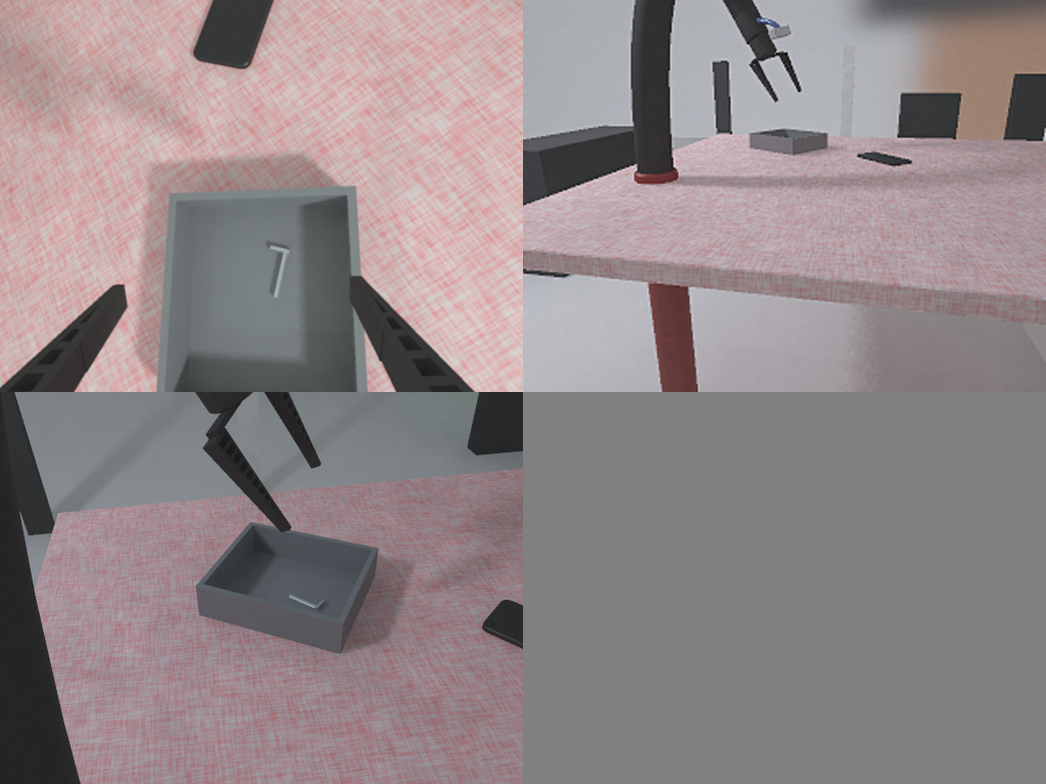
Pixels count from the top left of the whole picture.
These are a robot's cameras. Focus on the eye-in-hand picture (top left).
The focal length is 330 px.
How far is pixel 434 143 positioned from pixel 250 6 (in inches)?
9.51

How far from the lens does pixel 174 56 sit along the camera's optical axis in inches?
14.99

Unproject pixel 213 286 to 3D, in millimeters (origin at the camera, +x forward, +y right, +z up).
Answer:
(315, -46, -86)

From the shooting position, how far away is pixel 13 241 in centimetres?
37.7

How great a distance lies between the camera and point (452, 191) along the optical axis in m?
0.29

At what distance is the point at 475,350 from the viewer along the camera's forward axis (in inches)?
10.43

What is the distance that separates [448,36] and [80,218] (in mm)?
422

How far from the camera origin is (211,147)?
348 mm

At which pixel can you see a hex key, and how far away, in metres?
(281, 268), 0.300 metres

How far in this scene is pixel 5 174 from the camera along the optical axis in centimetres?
39.8

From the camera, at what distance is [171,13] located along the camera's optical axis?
394 millimetres

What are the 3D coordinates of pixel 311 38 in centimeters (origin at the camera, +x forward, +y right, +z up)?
(34.8, 5.3, 16.7)

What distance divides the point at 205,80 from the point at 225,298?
9.15 inches

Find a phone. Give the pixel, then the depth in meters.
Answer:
(238,16), 0.363 meters

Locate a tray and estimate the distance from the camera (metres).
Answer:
(240,313), 0.305 metres

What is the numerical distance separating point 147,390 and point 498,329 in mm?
307

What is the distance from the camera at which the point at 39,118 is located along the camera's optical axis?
40.4 centimetres
